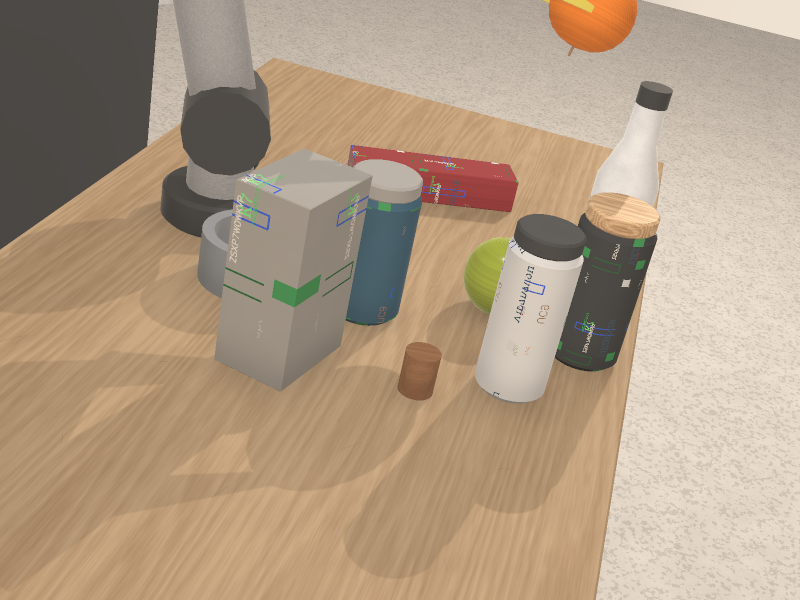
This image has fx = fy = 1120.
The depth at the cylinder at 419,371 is 909 millimetres.
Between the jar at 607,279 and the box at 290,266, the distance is 285 millimetres.
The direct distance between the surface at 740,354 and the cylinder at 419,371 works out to 1684 millimetres.
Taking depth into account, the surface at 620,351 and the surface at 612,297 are 104 millimetres apart.
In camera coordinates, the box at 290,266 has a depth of 845 millimetres.
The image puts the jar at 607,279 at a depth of 961 millimetres.
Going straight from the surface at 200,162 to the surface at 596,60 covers 3406 millimetres.
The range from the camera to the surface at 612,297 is 969 millimetres.
